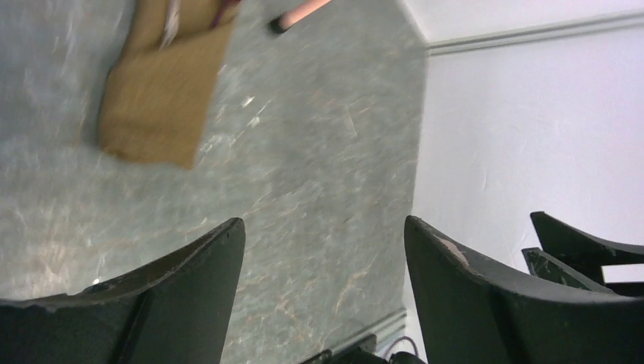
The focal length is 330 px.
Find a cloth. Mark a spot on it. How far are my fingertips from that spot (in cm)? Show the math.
Where the fingertips would meet: pixel (322, 224), depth ≈ 14.9 cm
Cloth: pixel (162, 80), depth ≈ 26.8 cm
Forward = object depth − fingertip depth = 26.8 − 14.9 = 11.9 cm
Right of the fingertips ≈ -13.3 cm
Down from the fingertips ≈ -10.3 cm
Distance = √(forward² + right² + down²) = √(11.9² + (-13.3)² + (-10.3)²) = 20.6 cm
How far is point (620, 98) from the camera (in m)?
0.695
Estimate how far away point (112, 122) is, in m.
0.237
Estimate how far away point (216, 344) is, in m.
0.111
